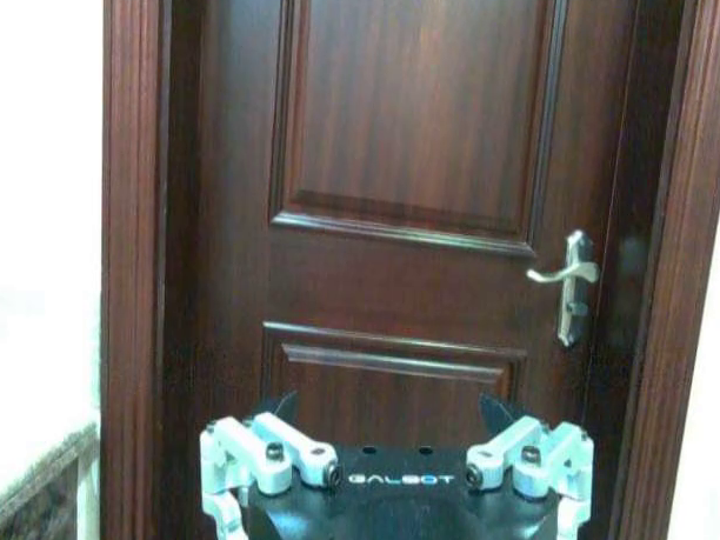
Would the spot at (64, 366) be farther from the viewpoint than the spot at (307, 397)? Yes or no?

No.

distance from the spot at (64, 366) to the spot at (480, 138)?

63.4 centimeters.

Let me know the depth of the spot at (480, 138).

59.7 centimeters.

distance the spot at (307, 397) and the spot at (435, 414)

21.3 centimeters.

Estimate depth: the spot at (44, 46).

50.2 centimeters.

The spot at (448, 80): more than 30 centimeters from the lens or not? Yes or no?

Yes.

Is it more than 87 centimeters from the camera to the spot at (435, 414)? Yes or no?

No.

